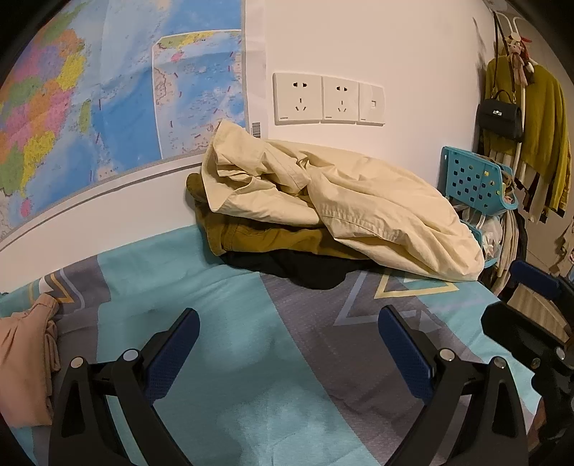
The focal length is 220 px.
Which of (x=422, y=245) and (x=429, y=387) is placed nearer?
(x=429, y=387)

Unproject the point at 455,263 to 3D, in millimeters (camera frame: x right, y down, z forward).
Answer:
(241, 25, 245)

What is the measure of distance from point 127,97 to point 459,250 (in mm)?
510

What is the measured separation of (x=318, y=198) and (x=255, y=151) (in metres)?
0.102

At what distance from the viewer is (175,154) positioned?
266 millimetres

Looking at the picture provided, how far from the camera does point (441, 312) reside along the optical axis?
228 mm

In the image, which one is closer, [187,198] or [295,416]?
[295,416]

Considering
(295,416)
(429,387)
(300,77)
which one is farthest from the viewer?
(300,77)

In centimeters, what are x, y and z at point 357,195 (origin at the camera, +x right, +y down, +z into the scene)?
(9.1, -6.5, 26.8)

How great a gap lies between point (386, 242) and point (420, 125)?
1.382ft

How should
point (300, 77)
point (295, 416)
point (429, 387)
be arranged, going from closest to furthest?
point (429, 387), point (295, 416), point (300, 77)

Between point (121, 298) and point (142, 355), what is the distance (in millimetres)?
294

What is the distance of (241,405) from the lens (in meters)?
0.161

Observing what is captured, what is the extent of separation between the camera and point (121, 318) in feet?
0.764

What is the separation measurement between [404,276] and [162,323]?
1.111 feet

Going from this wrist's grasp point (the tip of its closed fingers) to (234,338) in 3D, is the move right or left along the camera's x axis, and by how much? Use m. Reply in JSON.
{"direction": "left", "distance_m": 0.059}

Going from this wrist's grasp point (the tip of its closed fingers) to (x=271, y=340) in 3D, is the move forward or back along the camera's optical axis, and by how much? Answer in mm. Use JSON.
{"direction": "forward", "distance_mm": 93}

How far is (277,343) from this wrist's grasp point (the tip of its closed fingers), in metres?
0.115

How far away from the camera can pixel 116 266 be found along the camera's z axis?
28.1 cm

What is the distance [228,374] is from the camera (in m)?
0.188

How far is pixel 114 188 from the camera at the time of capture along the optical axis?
0.240m

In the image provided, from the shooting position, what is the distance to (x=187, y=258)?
332 millimetres

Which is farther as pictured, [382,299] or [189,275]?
[189,275]

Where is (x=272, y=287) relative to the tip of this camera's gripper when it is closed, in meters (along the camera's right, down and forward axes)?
(-0.019, 0.020, 0.155)

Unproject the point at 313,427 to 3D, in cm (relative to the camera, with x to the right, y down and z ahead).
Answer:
(2.3, 16.3, 14.5)

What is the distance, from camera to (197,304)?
0.862 ft
